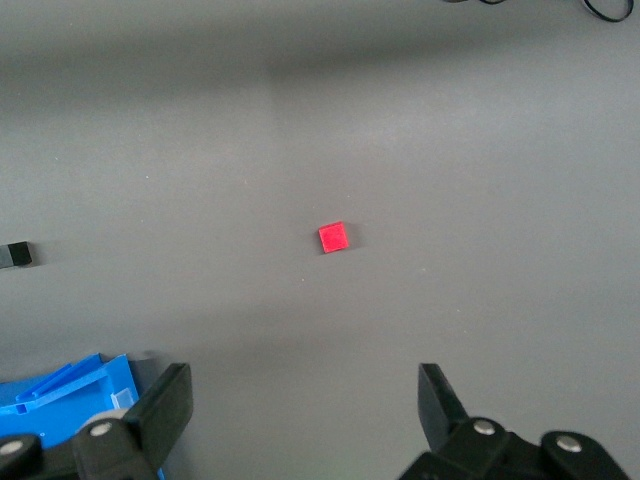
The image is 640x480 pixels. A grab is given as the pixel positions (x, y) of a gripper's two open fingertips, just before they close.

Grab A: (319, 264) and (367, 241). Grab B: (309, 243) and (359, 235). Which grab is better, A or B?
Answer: B

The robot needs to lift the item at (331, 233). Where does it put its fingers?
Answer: [[316, 242], [352, 233]]

